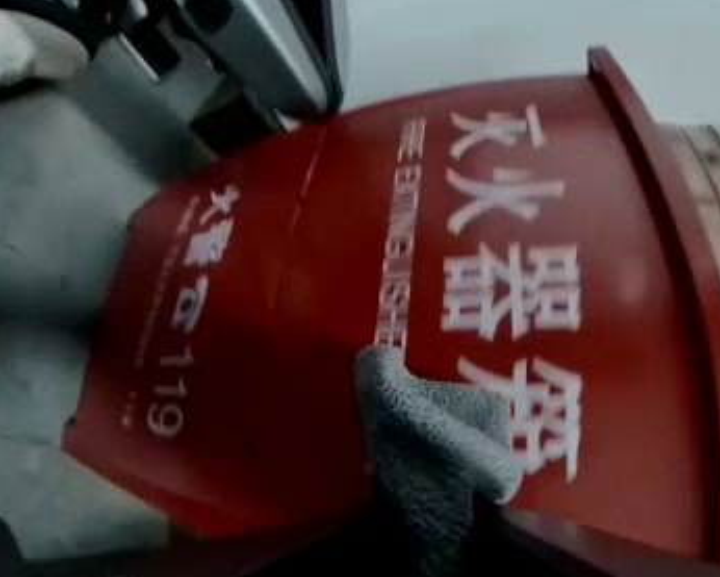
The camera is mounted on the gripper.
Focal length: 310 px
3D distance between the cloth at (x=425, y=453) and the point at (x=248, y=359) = 14.1 centimeters
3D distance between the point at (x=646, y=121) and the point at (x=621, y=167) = 4.0 centimeters
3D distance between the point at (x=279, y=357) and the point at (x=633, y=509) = 19.2 centimeters
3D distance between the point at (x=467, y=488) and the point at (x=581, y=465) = 5.6 centimeters
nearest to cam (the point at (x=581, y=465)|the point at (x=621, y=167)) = the point at (x=581, y=465)
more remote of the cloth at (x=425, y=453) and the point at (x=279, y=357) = the point at (x=279, y=357)
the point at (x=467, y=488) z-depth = 7.9 centimeters
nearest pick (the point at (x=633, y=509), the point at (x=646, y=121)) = the point at (x=633, y=509)
